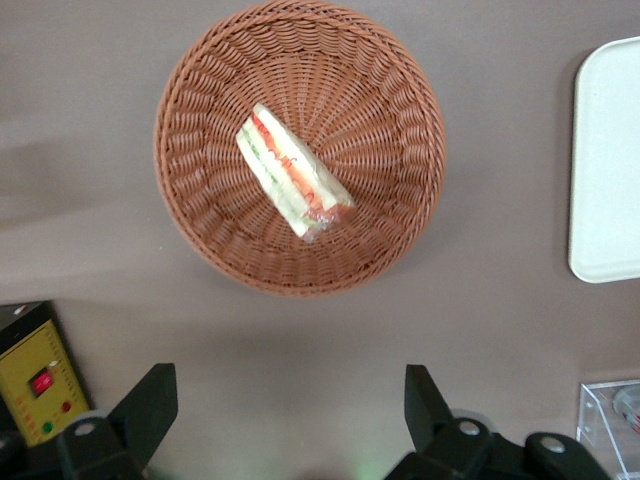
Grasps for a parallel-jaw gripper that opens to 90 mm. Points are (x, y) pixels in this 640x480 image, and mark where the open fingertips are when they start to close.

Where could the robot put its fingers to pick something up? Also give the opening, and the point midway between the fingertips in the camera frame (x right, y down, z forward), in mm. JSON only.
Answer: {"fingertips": [[258, 199], [314, 142]], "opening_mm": 75, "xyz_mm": [-35, -68, 359]}

